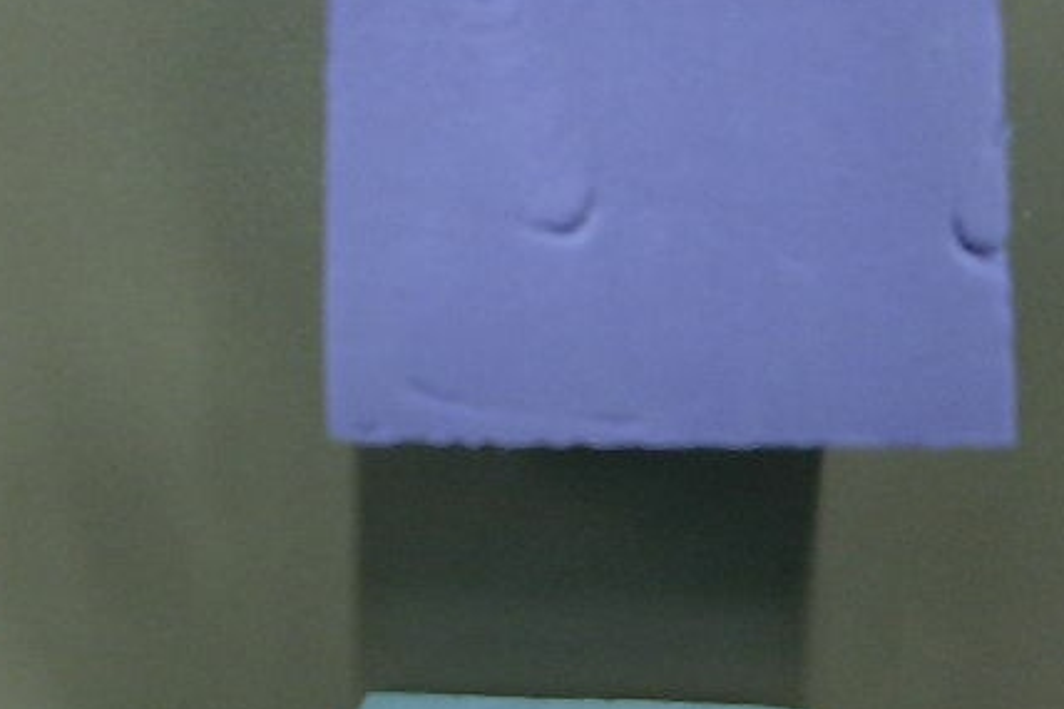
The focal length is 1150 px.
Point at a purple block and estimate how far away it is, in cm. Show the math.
Pixel: (665, 115)
Edges: (326, 114), (1003, 114)
Span in pixels = 1003 − 326 = 677 px
Real span ≈ 6.0 cm
Distance from the camera = focal length × real span / span in pixels = 1150 × 6.0 / 677 = 10.2 cm
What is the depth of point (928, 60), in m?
0.102
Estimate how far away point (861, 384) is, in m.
0.101
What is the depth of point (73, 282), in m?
0.165
